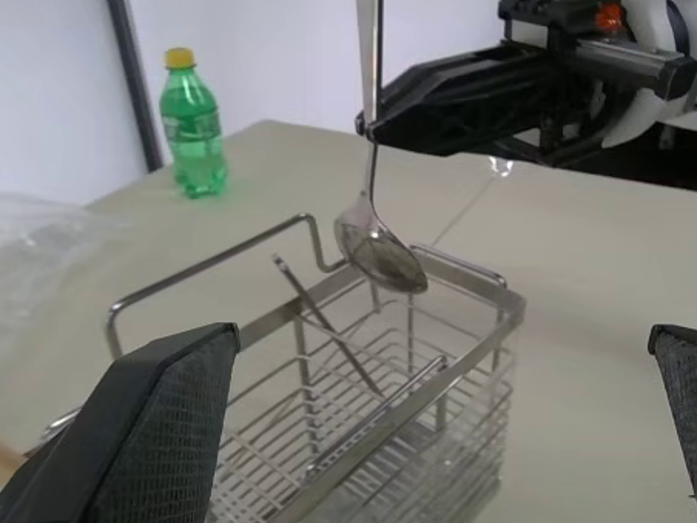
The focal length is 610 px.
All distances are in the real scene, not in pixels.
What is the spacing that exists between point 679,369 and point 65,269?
0.533 metres

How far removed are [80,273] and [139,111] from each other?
1.319ft

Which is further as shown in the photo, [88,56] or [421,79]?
[88,56]

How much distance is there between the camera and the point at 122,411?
0.222ft

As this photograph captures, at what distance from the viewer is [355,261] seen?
209mm

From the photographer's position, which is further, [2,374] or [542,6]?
[2,374]

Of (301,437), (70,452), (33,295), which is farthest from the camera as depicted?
(33,295)

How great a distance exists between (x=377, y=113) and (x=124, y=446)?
152mm

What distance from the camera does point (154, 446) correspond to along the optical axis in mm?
69

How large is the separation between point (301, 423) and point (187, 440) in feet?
0.958

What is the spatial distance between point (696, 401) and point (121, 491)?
0.255ft

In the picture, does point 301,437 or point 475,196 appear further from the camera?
point 475,196

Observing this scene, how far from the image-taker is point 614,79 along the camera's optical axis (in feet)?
0.698

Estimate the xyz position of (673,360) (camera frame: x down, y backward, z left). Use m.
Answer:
(0.016, -0.094, -0.052)

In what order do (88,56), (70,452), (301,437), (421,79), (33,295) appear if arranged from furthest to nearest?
(88,56) → (33,295) → (301,437) → (421,79) → (70,452)

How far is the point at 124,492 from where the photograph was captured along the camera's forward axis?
6.2cm

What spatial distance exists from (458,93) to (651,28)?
87 millimetres

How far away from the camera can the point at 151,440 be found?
0.225 ft

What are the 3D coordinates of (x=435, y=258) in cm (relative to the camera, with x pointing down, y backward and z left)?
(-0.1, -25.6, -3.7)

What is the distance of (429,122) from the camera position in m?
0.205

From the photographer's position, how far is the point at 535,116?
0.751 ft

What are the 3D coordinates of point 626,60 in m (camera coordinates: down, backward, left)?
(-0.069, -0.207, -0.096)

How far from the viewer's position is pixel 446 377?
9.34 inches
